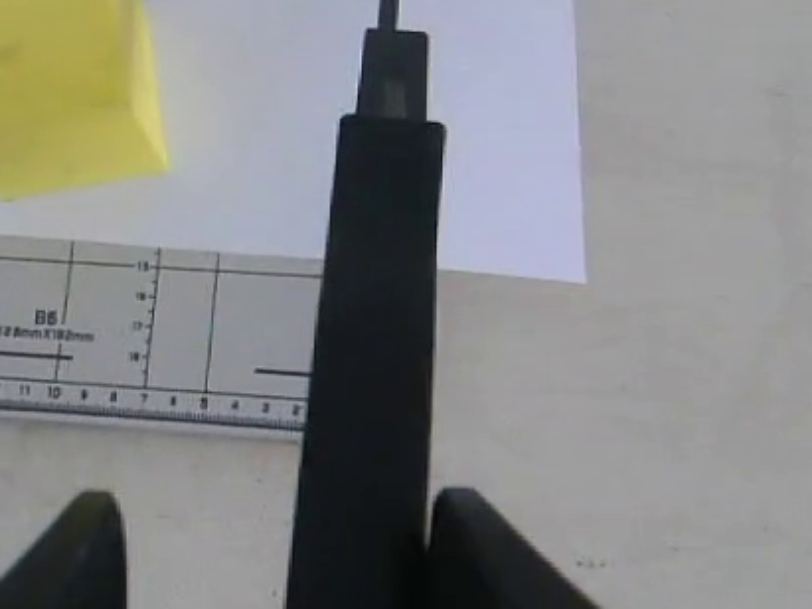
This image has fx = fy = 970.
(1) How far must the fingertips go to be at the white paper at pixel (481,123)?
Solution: Approximately 24.7 cm
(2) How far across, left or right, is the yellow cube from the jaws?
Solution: 6.7 cm left
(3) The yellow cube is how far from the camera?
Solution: Approximately 28.1 cm
